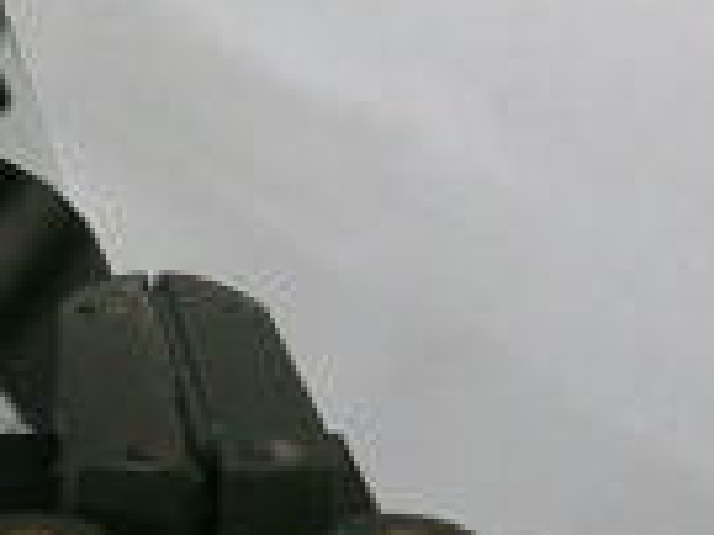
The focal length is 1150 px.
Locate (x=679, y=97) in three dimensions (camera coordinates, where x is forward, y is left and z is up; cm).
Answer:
(21.8, -5.3, 2.9)

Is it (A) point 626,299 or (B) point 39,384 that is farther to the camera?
(A) point 626,299

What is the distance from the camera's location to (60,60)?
0.22m

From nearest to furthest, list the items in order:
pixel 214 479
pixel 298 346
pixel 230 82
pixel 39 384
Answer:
pixel 214 479 → pixel 39 384 → pixel 298 346 → pixel 230 82

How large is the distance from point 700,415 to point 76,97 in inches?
4.76

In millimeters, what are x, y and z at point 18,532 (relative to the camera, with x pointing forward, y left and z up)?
(68, 21, -16)

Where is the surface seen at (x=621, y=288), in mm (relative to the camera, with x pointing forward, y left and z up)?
(196, -40, -4)

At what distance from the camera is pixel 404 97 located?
0.22 metres

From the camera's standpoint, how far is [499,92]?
8.62 inches

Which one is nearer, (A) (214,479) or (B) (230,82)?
(A) (214,479)

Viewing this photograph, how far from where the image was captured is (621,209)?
0.20 meters

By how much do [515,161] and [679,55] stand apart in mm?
37

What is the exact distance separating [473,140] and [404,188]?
0.051 feet

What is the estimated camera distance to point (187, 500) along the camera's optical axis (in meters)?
0.07

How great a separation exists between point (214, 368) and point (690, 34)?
16.3 cm

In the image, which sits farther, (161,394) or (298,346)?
(298,346)

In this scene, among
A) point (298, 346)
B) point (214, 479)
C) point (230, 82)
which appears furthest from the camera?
point (230, 82)

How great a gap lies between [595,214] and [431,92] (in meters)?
0.04

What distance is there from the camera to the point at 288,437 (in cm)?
7.9

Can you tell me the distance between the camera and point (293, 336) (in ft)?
0.62

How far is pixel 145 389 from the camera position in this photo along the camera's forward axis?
0.08 meters

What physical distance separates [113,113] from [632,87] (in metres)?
0.09

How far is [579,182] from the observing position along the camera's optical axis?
20.8 cm
